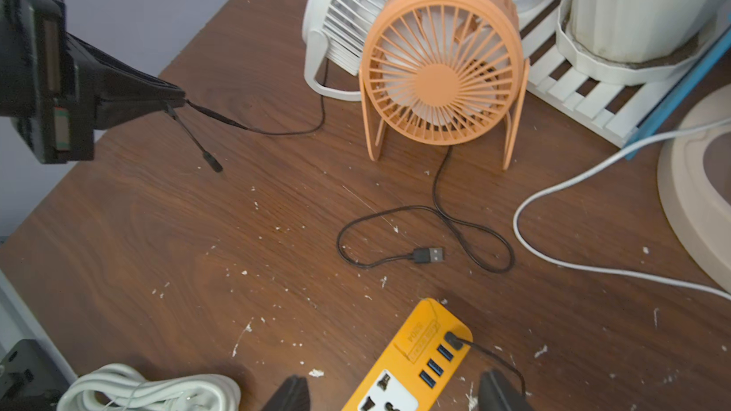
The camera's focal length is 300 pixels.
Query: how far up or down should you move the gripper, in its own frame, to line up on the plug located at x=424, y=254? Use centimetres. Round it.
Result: 6 cm down
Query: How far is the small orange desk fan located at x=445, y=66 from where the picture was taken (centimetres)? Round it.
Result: 24 cm
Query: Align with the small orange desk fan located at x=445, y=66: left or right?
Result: Right
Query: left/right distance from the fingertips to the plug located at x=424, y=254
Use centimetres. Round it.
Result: 4 cm to the right
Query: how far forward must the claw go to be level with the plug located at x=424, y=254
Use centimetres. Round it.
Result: 17 cm
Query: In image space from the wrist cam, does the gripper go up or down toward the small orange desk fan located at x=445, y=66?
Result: Up
